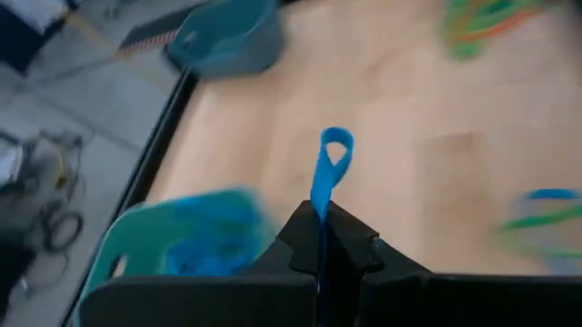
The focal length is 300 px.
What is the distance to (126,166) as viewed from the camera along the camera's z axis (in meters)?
2.034

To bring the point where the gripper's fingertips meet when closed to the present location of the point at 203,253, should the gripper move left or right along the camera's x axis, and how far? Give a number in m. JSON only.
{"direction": "left", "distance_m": 0.084}

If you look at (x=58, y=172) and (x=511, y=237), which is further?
(x=58, y=172)

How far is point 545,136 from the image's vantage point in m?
0.206

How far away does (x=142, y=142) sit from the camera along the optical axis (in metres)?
2.110

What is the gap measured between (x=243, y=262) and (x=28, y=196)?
3018mm

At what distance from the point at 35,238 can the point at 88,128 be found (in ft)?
3.338

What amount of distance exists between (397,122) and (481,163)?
76mm

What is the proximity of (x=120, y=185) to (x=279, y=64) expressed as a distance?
1.947 meters

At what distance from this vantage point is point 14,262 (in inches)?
71.81

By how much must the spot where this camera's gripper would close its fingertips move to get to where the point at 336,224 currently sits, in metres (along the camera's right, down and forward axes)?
(0.002, -0.003, -0.027)

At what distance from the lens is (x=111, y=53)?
11.031ft

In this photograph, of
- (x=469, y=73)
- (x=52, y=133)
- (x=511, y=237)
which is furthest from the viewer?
(x=52, y=133)

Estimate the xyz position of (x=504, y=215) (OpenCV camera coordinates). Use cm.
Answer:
(13.8, 3.2, 19.1)

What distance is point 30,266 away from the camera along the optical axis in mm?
1879

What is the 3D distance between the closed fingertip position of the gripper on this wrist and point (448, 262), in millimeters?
129

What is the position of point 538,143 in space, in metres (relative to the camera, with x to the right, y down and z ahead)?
(0.173, -0.016, 0.205)

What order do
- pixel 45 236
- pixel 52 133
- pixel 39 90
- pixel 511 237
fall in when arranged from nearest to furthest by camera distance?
pixel 511 237 < pixel 45 236 < pixel 52 133 < pixel 39 90

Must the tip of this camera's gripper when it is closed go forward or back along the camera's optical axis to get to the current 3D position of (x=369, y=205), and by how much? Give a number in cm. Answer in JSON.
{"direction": "forward", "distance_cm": 12.3}

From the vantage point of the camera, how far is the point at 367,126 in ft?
0.898

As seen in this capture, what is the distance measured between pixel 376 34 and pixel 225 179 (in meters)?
0.237

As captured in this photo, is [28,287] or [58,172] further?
[58,172]

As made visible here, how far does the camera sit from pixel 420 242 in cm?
20.3

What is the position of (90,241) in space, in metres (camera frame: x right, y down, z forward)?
(-1.235, 0.456, 1.774)

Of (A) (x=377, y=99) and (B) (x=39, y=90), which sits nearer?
(A) (x=377, y=99)

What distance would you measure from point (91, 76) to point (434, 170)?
393.6 cm

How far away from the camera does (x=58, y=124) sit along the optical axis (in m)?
2.891
